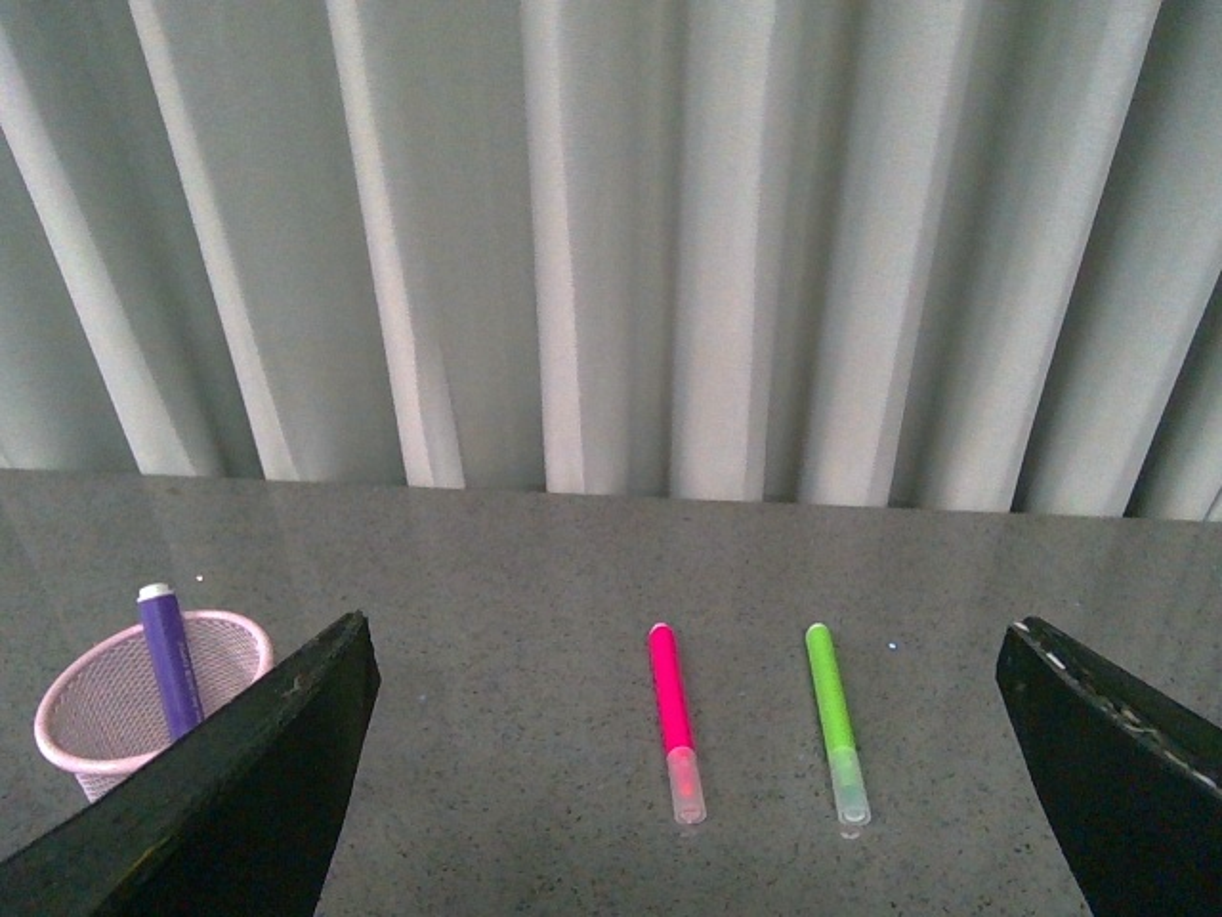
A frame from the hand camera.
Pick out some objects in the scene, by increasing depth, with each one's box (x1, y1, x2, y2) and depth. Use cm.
pink basket: [34, 609, 273, 802]; 34.0 cm
purple marker: [137, 583, 204, 739]; 34.2 cm
pink marker: [647, 623, 706, 825]; 37.5 cm
green marker: [806, 623, 871, 837]; 37.8 cm
white curtain: [0, 0, 1222, 520]; 56.6 cm

